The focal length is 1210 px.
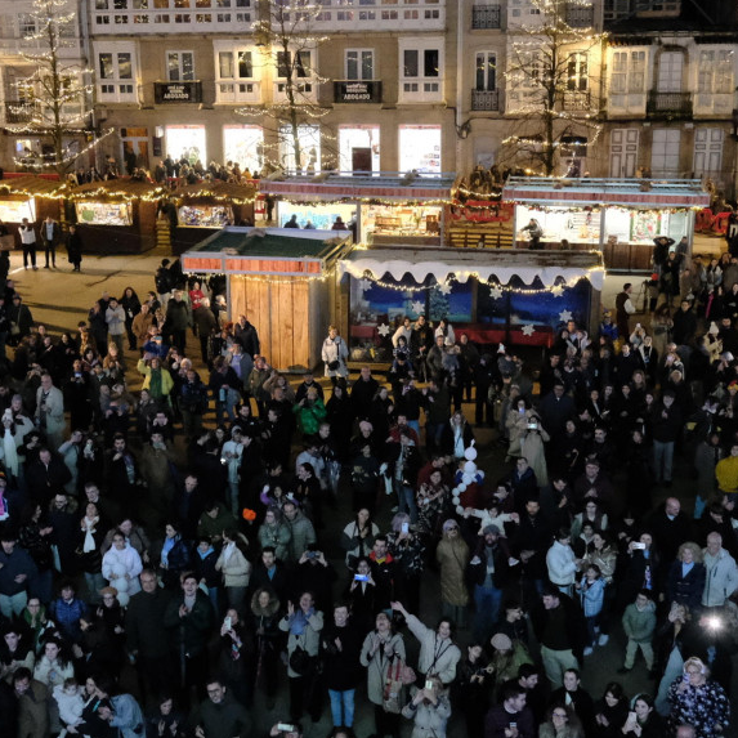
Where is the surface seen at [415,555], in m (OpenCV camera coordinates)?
(0.45, 1.84, 11.99)

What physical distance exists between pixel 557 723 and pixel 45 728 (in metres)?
4.14

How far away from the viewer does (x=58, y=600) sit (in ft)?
35.5

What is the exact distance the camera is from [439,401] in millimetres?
16103

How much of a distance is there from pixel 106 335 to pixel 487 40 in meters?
23.5

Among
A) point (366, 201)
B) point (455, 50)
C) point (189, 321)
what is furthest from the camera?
point (455, 50)

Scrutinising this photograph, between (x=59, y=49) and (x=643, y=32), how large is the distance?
19.5 m

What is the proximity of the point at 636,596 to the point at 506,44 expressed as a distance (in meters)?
31.0

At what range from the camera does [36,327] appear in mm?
19339

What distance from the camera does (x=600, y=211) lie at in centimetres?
2597

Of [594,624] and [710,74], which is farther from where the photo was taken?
[710,74]

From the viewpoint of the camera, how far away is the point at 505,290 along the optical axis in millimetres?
22187

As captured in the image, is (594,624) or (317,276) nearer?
(594,624)

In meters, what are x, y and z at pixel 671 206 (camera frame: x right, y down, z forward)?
(6.21, -3.34, 25.32)

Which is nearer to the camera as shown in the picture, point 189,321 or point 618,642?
point 618,642

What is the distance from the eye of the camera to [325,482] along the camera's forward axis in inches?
581

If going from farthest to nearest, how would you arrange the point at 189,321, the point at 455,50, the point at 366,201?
the point at 455,50 > the point at 366,201 > the point at 189,321

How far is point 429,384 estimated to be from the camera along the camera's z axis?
1705 cm

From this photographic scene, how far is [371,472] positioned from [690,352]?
6.00m

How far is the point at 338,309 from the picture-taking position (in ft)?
73.7

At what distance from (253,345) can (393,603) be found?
27.7 ft

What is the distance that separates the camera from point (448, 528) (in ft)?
38.2

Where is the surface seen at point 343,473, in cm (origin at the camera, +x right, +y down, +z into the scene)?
(-35, 142, 1657)
